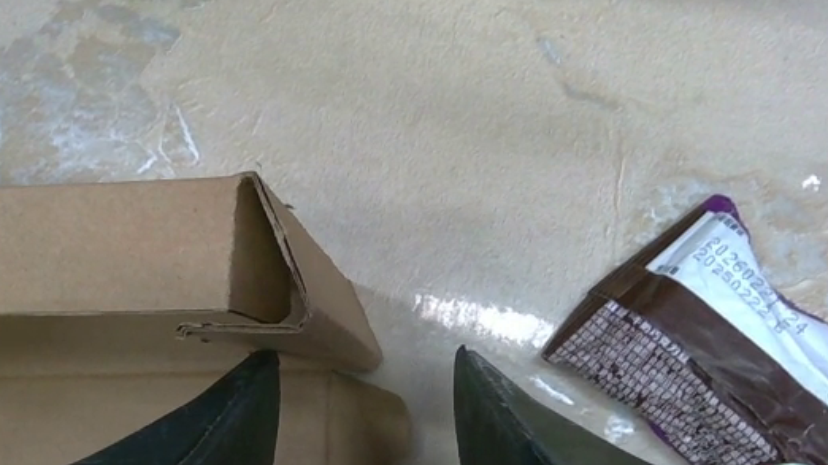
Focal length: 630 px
How far across, left or right, is the brown snack wrapper at (714, 359) from the jaws?
A. right by 3.2 inches
B. left by 3.2 inches
A
Need depth of the brown snack wrapper at (714, 359) from the camera.
A. 5.6 inches
B. 1.3 inches
C. 2.7 inches
D. 0.6 inches
A
